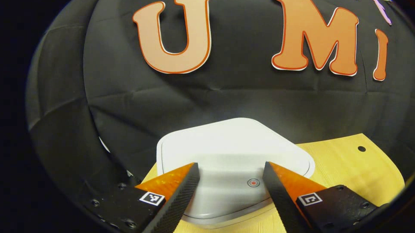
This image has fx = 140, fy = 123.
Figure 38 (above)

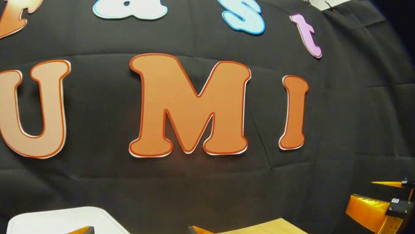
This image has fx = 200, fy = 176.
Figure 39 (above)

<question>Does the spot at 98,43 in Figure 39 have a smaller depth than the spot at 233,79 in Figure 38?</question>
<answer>Nope</answer>
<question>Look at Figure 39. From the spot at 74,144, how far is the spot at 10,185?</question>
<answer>32.1 cm</answer>
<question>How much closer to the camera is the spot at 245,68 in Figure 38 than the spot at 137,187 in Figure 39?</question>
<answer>14.8 cm</answer>
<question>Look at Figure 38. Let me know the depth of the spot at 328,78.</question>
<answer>33.2 cm</answer>
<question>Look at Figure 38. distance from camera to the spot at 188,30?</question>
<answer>33.6 cm</answer>
